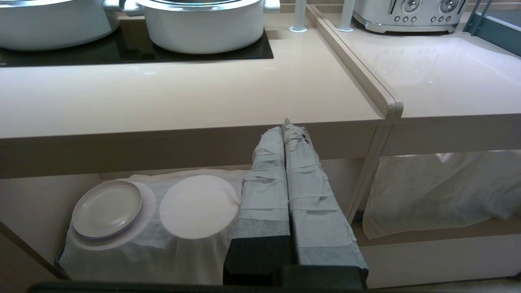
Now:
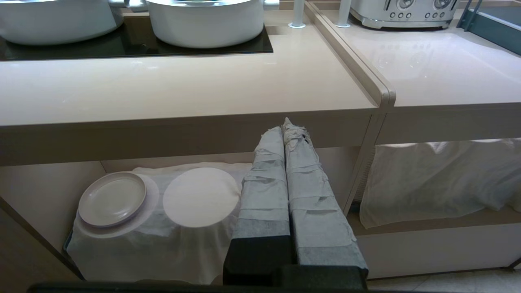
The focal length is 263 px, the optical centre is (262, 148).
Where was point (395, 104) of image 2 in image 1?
[402, 115]
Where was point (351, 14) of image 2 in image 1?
[354, 17]
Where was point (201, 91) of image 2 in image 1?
[198, 100]
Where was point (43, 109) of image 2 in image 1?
[30, 121]
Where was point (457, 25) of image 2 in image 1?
[464, 29]
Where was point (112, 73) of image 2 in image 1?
[105, 80]
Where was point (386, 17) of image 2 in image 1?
[391, 21]
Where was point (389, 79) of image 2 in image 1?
[393, 86]
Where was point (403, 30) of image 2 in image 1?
[408, 34]
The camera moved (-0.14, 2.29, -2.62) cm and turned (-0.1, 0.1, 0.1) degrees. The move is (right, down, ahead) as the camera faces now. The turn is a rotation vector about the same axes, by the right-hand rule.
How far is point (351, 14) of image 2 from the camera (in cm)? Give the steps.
Same point in image 1: (354, 17)
Lens distortion: small
Corrected for the turn = (354, 17) rotated by (0.1, -0.1, -0.1) degrees = (353, 16)
Parallax in x = 353 − 351 = 2 px, too small to triangulate
Depth ≈ 85.8 cm
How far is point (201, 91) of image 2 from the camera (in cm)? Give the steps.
Same point in image 1: (198, 100)
Lens distortion: small
Corrected for the turn = (198, 100) rotated by (0.1, -0.1, -0.1) degrees = (197, 100)
Parallax in y = 100 − 91 = 9 px, too small to triangulate
Depth ≈ 52.2 cm
